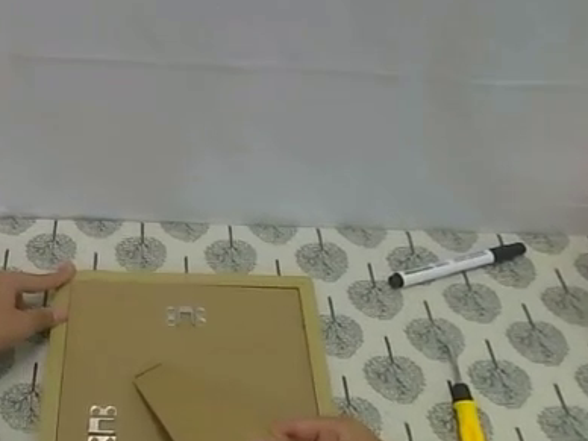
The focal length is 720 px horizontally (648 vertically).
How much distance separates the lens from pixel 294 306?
0.671 metres

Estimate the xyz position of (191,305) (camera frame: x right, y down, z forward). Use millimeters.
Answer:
(-90, 84, 642)

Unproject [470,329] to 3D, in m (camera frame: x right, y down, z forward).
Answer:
(0.151, 0.108, 0.702)

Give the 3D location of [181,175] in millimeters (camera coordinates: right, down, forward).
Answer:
(-107, -48, 689)

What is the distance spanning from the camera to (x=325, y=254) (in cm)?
73.1

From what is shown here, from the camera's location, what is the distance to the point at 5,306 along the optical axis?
54.2 centimetres

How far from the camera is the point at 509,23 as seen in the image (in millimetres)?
631

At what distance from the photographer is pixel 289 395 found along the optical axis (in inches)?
23.81

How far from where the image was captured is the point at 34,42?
0.573 m

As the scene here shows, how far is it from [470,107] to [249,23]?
21.7 centimetres

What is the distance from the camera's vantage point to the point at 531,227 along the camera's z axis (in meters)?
0.796

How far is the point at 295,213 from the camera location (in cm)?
74.0

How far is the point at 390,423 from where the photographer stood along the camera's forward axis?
2.053 feet
